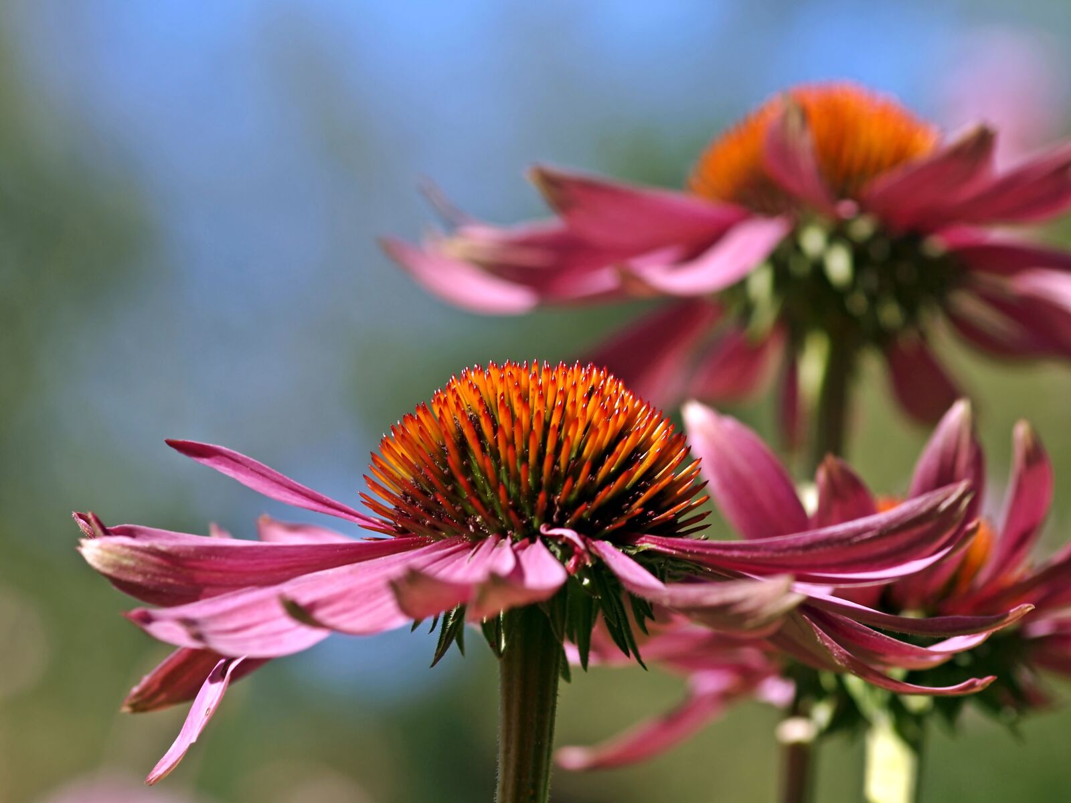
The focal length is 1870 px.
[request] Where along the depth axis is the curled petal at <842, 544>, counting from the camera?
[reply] 196 millimeters.
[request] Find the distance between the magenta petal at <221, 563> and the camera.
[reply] 194 millimeters.
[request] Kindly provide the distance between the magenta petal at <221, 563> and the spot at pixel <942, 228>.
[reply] 145 millimeters.
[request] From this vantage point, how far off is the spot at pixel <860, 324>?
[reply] 292 millimeters.
